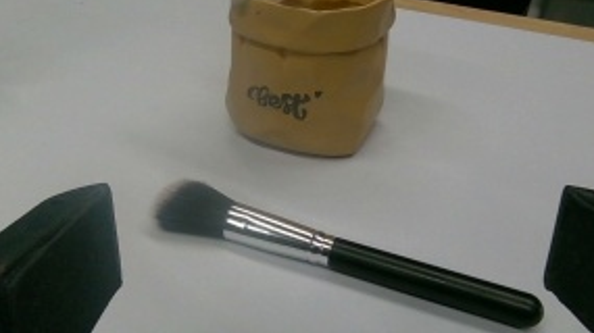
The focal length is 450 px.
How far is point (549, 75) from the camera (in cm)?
29.9
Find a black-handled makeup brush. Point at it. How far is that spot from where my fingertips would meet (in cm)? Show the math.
Where the fingertips would meet: pixel (326, 209), depth ≈ 11.2 cm
Black-handled makeup brush: pixel (340, 250), depth ≈ 16.9 cm
Ahead = object depth − fingertip depth = 16.9 − 11.2 = 5.7 cm
Right of the fingertips ≈ 1.0 cm
Down from the fingertips ≈ 1.9 cm
Total distance = √(ahead² + right² + down²) = √(5.7² + 1.0² + 1.9²) = 6.1 cm
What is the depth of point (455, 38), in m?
0.35
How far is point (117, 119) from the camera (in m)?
0.27
